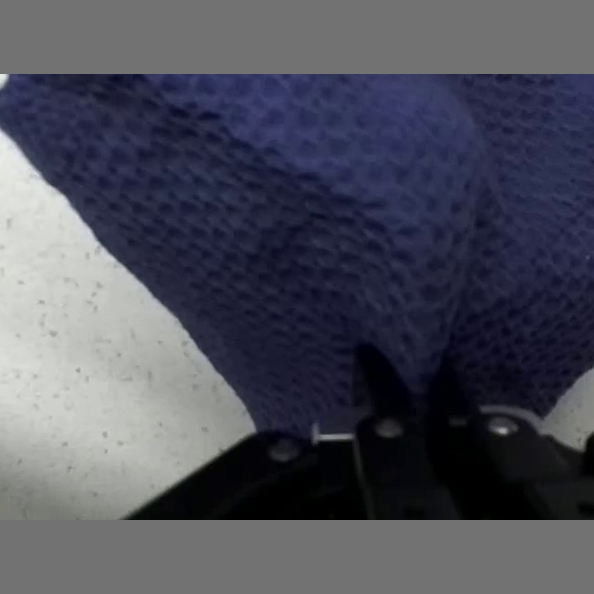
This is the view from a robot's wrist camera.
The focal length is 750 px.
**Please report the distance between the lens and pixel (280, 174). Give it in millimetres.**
140 mm

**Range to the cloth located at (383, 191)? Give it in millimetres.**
137 mm

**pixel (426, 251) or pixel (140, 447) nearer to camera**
pixel (426, 251)

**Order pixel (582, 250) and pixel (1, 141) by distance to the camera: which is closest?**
pixel (582, 250)

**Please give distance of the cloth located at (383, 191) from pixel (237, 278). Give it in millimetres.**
35 mm

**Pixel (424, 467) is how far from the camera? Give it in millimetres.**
107 mm

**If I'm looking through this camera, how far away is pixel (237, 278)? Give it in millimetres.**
153 mm

